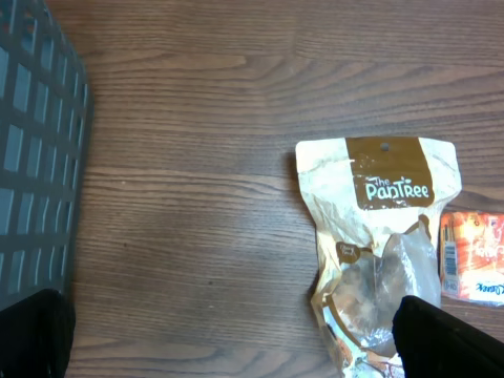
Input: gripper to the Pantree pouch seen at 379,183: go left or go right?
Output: Right.
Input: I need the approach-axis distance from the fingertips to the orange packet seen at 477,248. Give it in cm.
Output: 16.9 cm.
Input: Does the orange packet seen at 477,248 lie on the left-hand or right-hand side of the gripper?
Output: Right.
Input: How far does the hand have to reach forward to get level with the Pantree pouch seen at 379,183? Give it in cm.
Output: 18.4 cm.
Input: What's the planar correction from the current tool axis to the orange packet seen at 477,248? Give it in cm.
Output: 21.3 cm right / 10.1 cm down.
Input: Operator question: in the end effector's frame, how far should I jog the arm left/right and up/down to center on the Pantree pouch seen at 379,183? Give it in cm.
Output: 12.3 cm right / 4.6 cm down.
